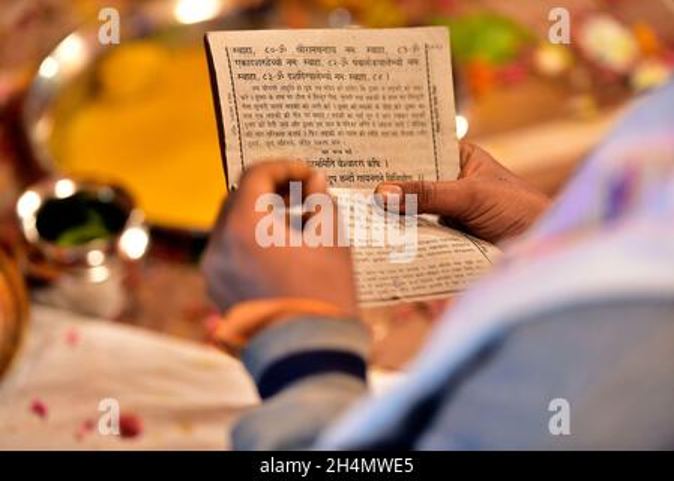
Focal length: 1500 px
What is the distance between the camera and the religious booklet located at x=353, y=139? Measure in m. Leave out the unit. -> 0.791
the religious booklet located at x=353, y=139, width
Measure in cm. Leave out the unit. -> 13.3
